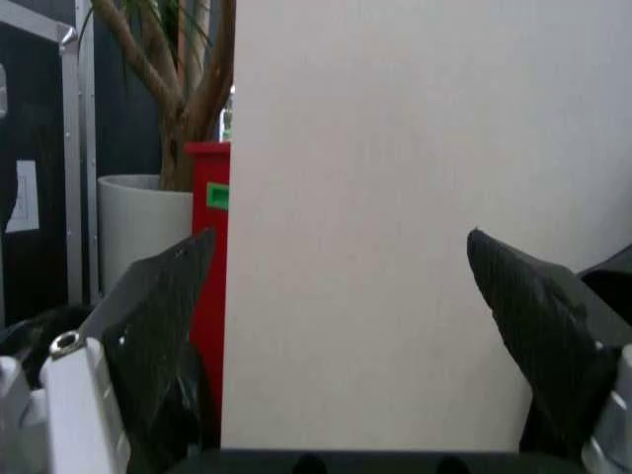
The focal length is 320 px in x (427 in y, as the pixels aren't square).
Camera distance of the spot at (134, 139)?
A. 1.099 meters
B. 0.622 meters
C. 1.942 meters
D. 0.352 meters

A

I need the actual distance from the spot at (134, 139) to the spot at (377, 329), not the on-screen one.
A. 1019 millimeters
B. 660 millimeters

A

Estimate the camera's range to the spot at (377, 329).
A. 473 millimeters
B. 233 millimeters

A

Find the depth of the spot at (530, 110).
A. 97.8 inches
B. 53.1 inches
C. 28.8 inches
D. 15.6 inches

D

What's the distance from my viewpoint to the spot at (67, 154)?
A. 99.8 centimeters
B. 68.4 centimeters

B

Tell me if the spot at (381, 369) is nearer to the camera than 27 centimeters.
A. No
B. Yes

A

